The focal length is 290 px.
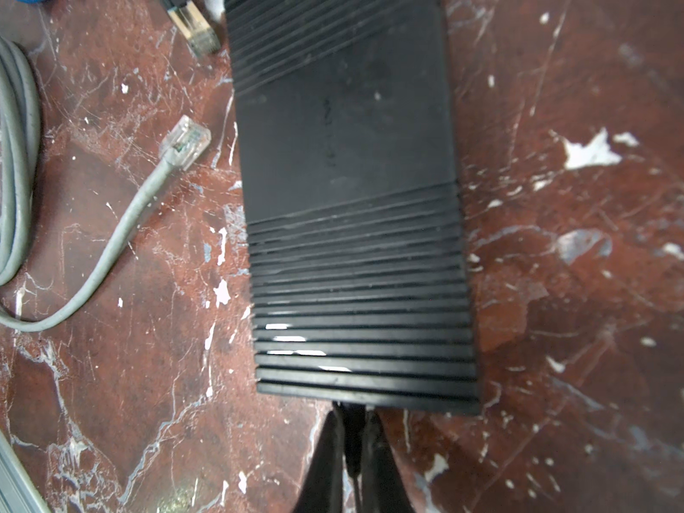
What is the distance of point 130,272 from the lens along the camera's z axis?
0.553ft

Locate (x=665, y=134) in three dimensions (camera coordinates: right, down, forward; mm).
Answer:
(80, -28, 69)

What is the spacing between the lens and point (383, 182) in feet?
0.242

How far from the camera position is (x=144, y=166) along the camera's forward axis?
161 mm

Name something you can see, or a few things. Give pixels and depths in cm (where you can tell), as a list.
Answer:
- counter (615,311): 7.4 cm
- switch (349,155): 7.8 cm
- plug (184,142): 12.5 cm
- grey cable (7,133)

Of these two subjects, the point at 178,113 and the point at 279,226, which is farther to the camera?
the point at 178,113

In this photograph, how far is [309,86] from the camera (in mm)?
84

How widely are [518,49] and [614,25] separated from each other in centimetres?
2.1

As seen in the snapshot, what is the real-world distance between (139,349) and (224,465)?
7.9 cm

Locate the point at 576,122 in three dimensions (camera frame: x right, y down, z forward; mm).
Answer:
(64, -34, 77)

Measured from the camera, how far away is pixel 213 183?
13.8 cm

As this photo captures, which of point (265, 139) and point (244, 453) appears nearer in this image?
point (265, 139)

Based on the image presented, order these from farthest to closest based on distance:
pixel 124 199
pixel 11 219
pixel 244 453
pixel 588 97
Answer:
pixel 11 219 → pixel 124 199 → pixel 244 453 → pixel 588 97

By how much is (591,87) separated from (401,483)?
0.343 ft

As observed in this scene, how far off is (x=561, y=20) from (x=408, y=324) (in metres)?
0.088

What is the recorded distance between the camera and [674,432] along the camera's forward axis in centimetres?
6.9

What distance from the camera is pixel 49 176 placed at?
209 millimetres

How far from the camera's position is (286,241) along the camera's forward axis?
87 mm
